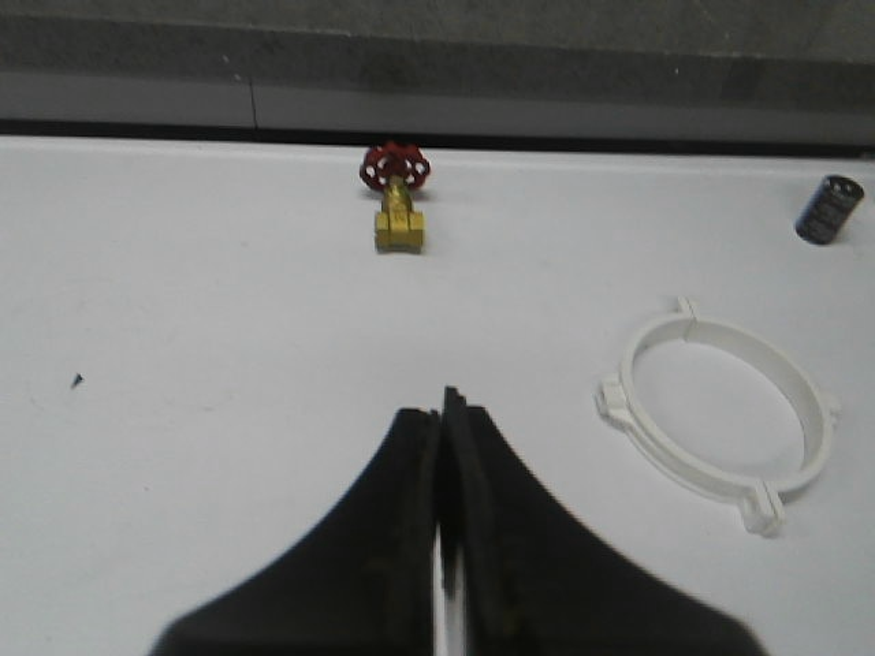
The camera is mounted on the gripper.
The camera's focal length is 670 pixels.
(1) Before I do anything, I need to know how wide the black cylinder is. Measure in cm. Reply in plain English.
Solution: From the image, the width of the black cylinder is estimated at 2.8 cm.
